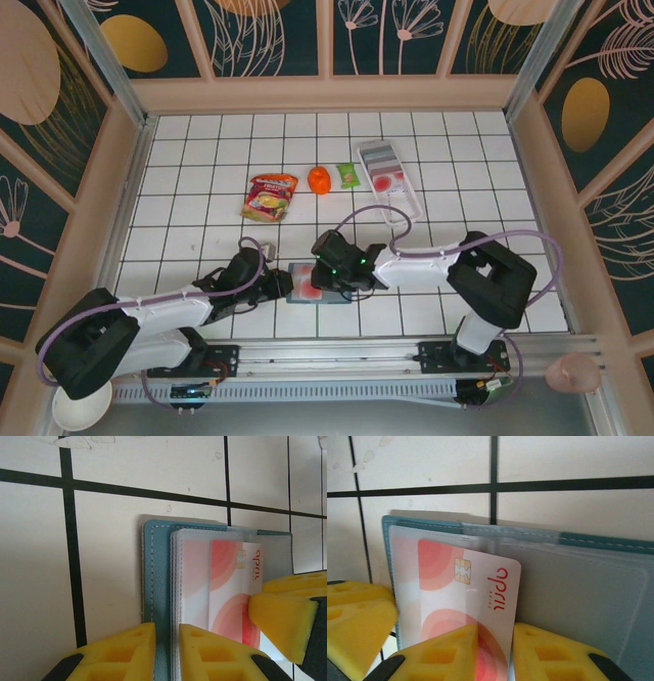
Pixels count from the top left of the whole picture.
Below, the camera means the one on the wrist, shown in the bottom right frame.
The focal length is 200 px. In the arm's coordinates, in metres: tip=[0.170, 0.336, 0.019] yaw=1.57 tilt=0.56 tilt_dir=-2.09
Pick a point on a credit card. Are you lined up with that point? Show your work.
Credit card: pixel (464, 589)
Where the gripper would land: (494, 635)
Error right in the image ≈ -0.013 m
Error up in the image ≈ 0.022 m
Image right, in the arm's axes = (cos(yaw), sin(yaw)) = (cos(1.57), sin(1.57)) = (0.001, 1.000)
Image up, in the arm's axes = (-sin(yaw), cos(yaw)) = (-1.000, 0.001)
Move = error right × image right + error up × image up = -0.013 × (0.001, 1.000) + 0.022 × (-1.000, 0.001) = (-0.022, -0.013) m
Goal = tip + move = (0.170, 0.336) + (-0.022, -0.013) = (0.148, 0.323) m
Length of the move = √((-0.022)² + (-0.013)²) = 0.026 m
Lined up (within 0.02 m)? 0.026 ≥ 0.02, so no
